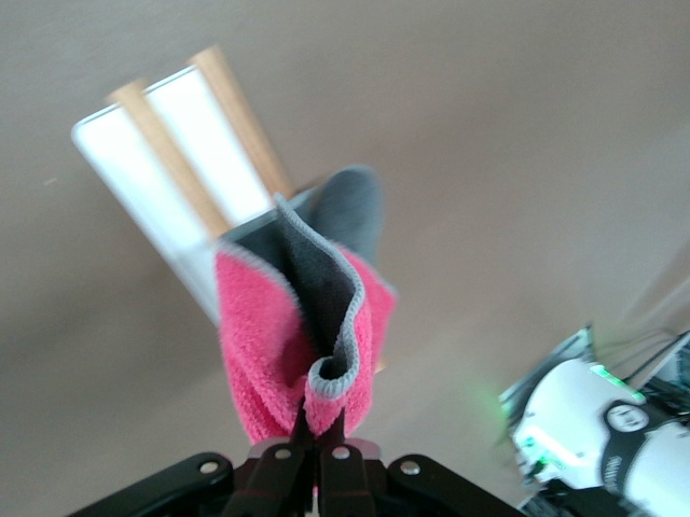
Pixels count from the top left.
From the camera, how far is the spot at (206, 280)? around 13.1 in
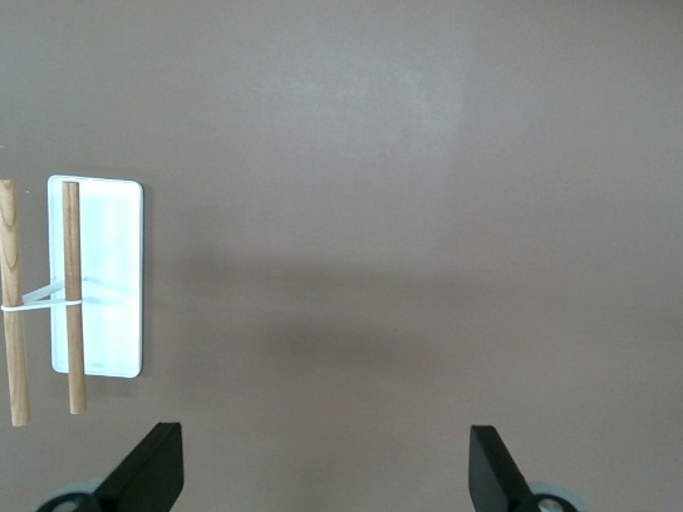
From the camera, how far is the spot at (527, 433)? around 24.0 in
